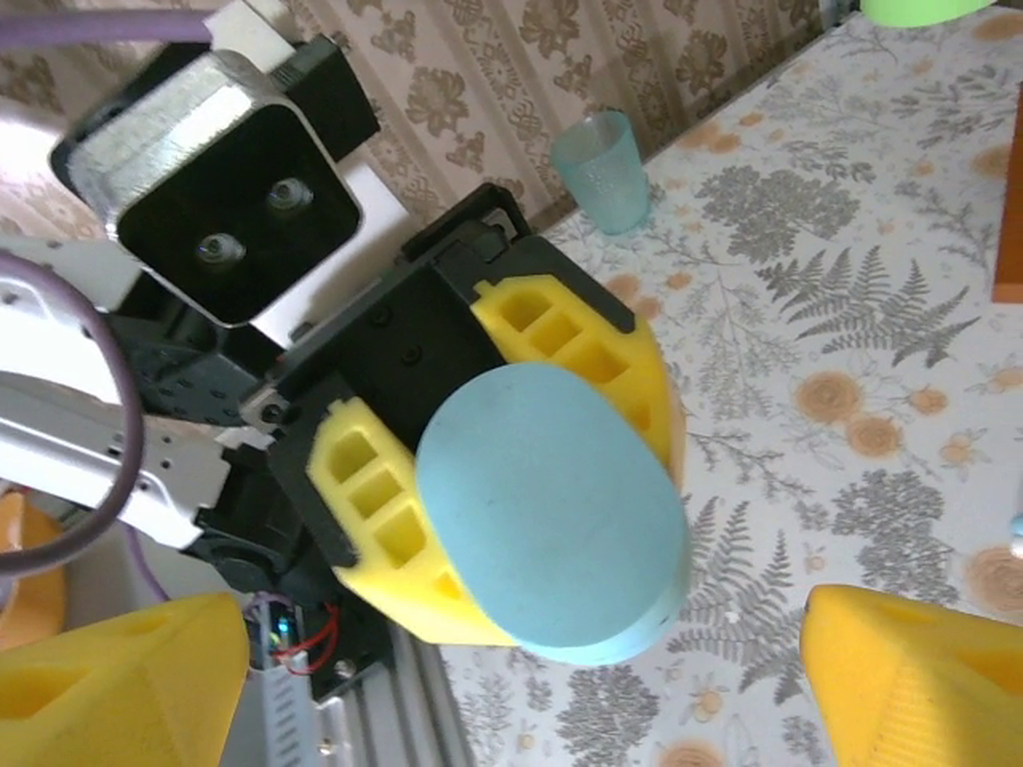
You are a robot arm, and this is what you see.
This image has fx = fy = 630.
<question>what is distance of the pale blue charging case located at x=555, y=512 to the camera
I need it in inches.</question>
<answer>4.2 in or so.</answer>
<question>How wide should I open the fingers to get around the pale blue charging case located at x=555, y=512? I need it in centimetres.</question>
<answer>3.9 cm</answer>
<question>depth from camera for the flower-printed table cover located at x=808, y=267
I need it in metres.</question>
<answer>0.491 m, roughly.</answer>
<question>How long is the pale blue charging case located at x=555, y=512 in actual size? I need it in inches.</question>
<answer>around 2.3 in</answer>
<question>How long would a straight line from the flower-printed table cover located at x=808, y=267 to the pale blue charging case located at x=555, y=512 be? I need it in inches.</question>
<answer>Around 18.1 in.</answer>
